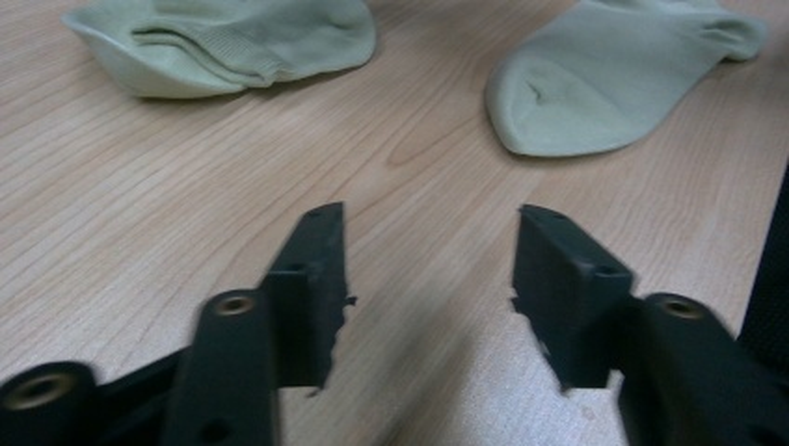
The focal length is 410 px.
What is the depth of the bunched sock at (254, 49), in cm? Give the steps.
Actual size ≈ 10.6 cm
Endpoints: (92, 49), (373, 49)
Size in the image = 373 - 92 = 281 px
Depth = focal length · actual size / size in the image = 410 · 10.6 / 281 = 15.5 cm
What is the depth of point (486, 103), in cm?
17.6
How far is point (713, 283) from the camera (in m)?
0.136
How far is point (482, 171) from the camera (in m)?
0.154
